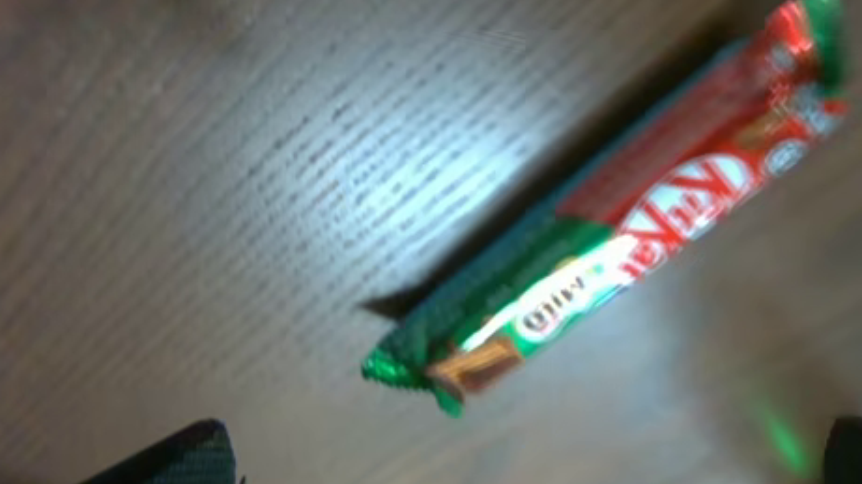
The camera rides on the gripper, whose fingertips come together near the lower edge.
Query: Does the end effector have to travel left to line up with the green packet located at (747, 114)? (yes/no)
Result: no
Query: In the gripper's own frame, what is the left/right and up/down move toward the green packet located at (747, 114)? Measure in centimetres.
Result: 5.0 right, then 4.1 up
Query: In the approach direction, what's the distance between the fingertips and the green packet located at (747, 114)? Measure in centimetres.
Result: 6.2
